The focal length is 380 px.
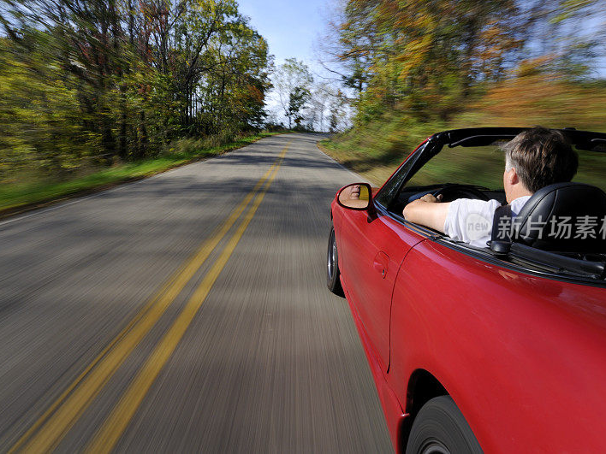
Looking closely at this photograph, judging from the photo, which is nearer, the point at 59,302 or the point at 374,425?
the point at 374,425

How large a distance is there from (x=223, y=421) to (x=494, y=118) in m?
11.0

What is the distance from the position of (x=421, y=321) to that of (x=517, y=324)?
419 mm

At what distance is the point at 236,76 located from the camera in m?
32.2

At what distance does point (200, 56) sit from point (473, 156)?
82.3ft

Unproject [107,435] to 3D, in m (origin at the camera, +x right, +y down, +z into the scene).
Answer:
(-0.98, 1.04, 1.91)

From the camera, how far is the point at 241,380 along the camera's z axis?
2.39 meters

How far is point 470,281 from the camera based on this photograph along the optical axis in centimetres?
121

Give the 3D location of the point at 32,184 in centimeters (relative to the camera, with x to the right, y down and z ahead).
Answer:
(-737, -117, 1053)

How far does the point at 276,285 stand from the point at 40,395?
216 centimetres

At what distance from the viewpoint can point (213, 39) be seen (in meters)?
28.8

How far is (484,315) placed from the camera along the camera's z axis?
1085 millimetres

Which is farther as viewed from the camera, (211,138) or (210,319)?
(211,138)

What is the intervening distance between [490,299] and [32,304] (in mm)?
3779

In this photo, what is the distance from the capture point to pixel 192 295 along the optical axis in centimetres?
367

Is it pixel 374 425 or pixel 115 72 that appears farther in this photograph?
pixel 115 72

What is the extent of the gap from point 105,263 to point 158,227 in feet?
5.66

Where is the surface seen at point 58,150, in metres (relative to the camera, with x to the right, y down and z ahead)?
(-7.97, -2.52, 12.56)

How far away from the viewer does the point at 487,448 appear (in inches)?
37.3

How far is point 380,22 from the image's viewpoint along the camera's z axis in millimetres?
16101

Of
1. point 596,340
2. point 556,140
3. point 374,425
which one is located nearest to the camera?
point 596,340

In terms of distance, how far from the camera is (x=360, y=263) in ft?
7.96

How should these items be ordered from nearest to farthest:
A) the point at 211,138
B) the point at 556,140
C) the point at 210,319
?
1. the point at 556,140
2. the point at 210,319
3. the point at 211,138
